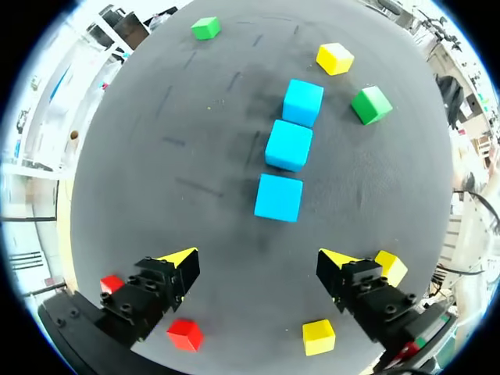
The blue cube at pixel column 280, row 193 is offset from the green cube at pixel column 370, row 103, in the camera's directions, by 4 inches left, 3 inches down and 0 inches forward.
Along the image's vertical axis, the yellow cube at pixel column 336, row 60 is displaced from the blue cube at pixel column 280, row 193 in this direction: up.
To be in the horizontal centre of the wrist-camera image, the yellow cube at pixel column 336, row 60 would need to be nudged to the left.
